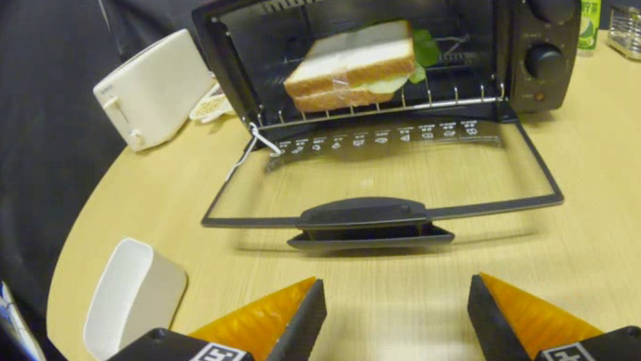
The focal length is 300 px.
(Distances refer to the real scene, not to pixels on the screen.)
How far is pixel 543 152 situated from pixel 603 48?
394 millimetres

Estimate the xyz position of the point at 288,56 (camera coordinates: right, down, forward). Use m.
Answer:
(-0.053, -0.192, 0.382)

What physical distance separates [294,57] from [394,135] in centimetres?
21.9

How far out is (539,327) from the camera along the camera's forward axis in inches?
2.92

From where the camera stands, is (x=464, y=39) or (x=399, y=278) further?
(x=464, y=39)

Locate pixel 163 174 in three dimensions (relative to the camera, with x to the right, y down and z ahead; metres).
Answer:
(-0.240, -0.006, 0.405)

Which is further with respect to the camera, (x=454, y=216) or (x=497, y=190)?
(x=497, y=190)

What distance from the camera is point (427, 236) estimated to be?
6.99 inches

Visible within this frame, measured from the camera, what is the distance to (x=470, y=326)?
5.66 inches

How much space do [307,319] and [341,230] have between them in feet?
0.279

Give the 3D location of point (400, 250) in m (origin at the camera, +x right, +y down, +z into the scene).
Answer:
(0.054, 0.057, 0.202)

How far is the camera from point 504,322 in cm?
8.6

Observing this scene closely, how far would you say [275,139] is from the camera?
1.052 feet

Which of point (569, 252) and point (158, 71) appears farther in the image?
point (158, 71)

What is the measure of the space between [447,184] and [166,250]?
0.291 metres

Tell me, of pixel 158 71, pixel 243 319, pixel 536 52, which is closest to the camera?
pixel 243 319

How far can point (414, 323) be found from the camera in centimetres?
16.0

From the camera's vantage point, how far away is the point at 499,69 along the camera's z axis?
21.1cm

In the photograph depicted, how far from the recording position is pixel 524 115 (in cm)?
25.3

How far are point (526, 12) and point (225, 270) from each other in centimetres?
35.0

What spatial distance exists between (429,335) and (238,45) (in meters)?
0.325

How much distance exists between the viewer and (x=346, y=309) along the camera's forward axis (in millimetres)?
183

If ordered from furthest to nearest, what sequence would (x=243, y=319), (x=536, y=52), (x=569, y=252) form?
1. (x=536, y=52)
2. (x=569, y=252)
3. (x=243, y=319)
